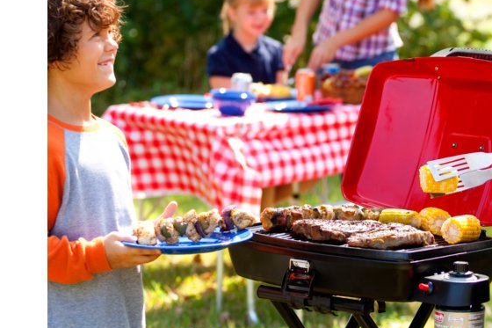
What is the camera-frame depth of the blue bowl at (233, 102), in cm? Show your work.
Edges: (211, 98), (255, 98)
True size across the view ≈ 19.1 cm
Size in the image = 255 - 211 = 44 px
Focal length ≈ 1180 px
Depth = focal length * true size / size in the image = 1180 * 19.1 / 44 = 512.2 cm
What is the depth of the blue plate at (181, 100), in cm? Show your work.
Edges: (150, 101), (212, 101)
True size across the view ≈ 28.8 cm
Size in the image = 212 - 150 = 62 px
Depth = focal length * true size / size in the image = 1180 * 28.8 / 62 = 548.1 cm
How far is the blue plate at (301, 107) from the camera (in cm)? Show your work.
Edges: (263, 104), (338, 105)
True size across the view ≈ 32.7 cm
Size in the image = sqrt((338 - 263)^2 + (105 - 104)^2) = 75 px
Depth = focal length * true size / size in the image = 1180 * 32.7 / 75 = 514.5 cm
